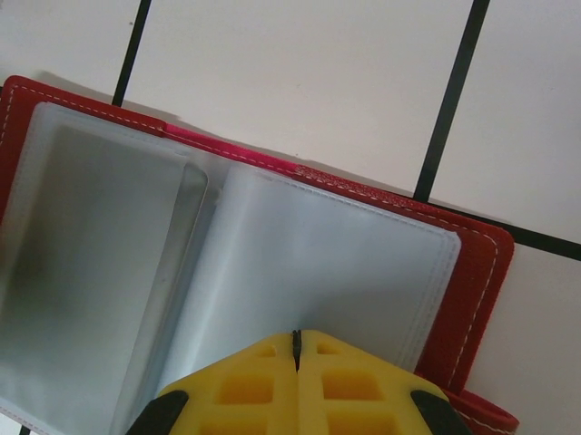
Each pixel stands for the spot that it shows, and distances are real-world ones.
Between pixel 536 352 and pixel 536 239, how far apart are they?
28 millimetres

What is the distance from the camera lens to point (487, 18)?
0.303 feet

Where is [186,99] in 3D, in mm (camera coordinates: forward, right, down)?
(111, -32, -38)

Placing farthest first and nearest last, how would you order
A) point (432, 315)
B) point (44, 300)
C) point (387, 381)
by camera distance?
1. point (44, 300)
2. point (432, 315)
3. point (387, 381)

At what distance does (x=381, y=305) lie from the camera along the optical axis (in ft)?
0.299

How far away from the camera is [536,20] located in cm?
9.0

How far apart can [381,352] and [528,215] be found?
5.1 cm

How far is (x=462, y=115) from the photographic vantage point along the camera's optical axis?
0.093 metres

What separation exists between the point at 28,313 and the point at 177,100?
8.2 cm

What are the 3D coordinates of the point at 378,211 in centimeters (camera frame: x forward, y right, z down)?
(9.3, 2.3, -0.3)

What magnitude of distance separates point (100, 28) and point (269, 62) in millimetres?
62

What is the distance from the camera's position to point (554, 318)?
0.087m

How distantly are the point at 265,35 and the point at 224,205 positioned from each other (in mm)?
53

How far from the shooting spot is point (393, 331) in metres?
0.091

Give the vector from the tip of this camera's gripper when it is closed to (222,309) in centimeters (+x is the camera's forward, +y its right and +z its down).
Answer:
(0.3, -2.0, -1.1)

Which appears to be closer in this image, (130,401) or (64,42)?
(130,401)

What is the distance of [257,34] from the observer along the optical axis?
10.7cm

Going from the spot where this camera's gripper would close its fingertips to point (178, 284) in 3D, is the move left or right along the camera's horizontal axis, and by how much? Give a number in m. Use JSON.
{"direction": "left", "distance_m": 0.033}

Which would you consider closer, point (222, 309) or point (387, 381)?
point (387, 381)

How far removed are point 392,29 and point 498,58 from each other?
0.028 meters

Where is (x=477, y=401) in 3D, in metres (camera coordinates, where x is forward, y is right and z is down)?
(0.089, 0.047, 0.045)

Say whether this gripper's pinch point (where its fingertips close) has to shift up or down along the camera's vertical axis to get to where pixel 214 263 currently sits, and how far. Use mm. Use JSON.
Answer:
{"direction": "up", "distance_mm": 23}

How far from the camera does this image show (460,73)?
3.68 inches

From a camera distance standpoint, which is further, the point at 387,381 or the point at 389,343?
the point at 389,343

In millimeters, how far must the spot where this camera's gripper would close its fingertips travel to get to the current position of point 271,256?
26

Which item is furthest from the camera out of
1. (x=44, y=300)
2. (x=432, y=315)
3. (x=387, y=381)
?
(x=44, y=300)

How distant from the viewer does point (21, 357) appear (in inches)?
4.41
